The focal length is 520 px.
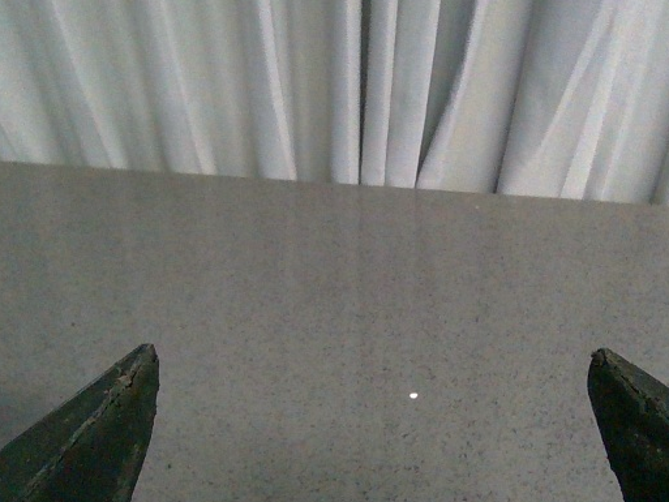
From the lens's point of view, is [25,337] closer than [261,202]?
Yes

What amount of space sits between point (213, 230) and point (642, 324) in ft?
1.460

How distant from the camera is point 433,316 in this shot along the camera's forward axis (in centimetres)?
46.6

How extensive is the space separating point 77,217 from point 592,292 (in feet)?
1.917

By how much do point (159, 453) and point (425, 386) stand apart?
19.6 cm

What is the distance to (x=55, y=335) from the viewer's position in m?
0.451

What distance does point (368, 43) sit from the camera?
23.17 inches

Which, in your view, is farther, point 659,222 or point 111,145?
point 111,145

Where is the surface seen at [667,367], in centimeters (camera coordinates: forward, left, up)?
(40.6, -26.1, -9.1)

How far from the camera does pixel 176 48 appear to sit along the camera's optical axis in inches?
25.33

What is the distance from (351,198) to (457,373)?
313 millimetres

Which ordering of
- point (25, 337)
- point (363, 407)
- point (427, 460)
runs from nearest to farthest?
point (427, 460) → point (363, 407) → point (25, 337)

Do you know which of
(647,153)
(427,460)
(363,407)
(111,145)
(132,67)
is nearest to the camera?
(427,460)

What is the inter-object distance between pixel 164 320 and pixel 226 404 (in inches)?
4.78

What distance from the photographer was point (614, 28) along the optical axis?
0.505 metres

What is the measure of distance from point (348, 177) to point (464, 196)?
15.2 centimetres

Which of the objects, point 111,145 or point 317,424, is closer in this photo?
point 317,424

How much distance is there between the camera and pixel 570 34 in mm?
519

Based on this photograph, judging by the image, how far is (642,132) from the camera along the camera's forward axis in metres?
0.597

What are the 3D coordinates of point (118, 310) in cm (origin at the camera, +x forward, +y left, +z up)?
(48.0, 20.1, -5.6)

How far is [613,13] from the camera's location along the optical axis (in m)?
0.496

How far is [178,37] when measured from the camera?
2.092 feet

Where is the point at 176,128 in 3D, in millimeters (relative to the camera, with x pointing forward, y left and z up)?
(704, 215, 167)
